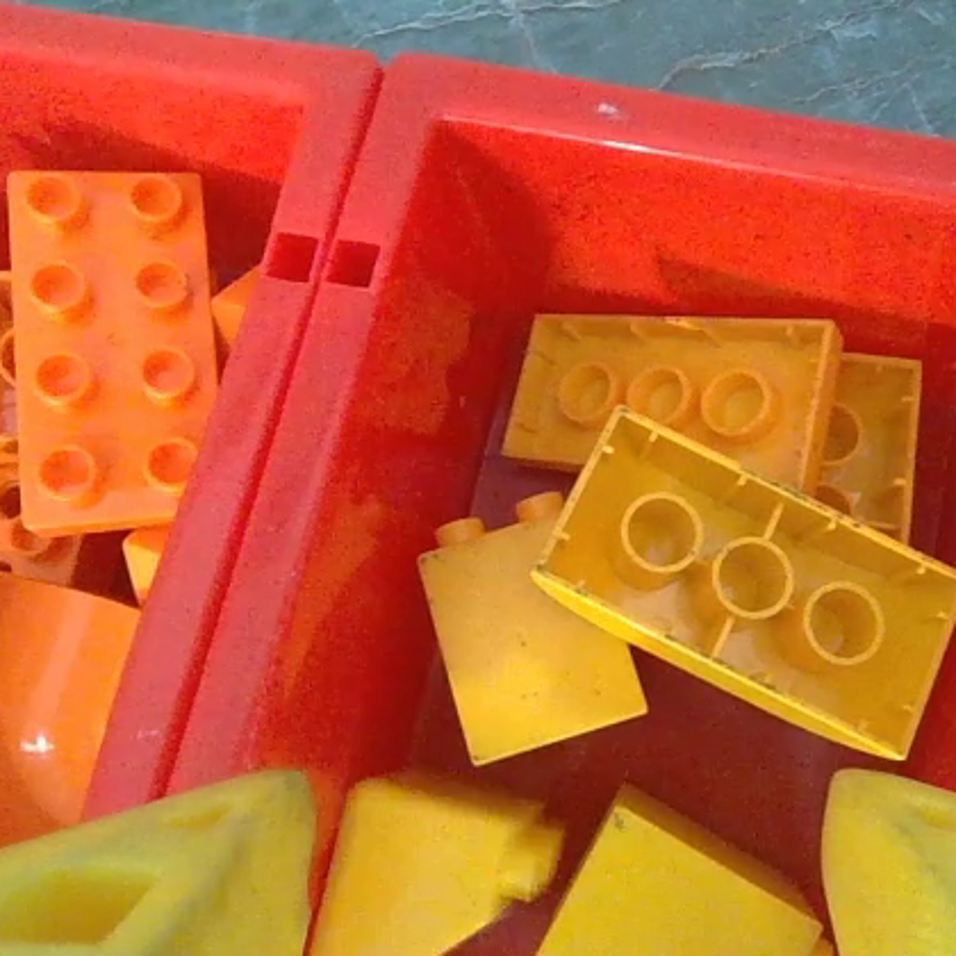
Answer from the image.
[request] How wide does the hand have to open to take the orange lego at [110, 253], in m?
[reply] Somewhere near 0.031 meters.
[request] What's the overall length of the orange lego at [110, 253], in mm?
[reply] Roughly 62 millimeters.
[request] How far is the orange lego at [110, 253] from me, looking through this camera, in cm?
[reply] It's roughly 15.3 centimeters from the lens.
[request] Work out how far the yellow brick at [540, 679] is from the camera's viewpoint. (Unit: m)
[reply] The depth is 0.153 meters.
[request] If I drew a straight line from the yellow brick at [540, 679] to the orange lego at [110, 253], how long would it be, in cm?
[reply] Approximately 10.5 centimeters.
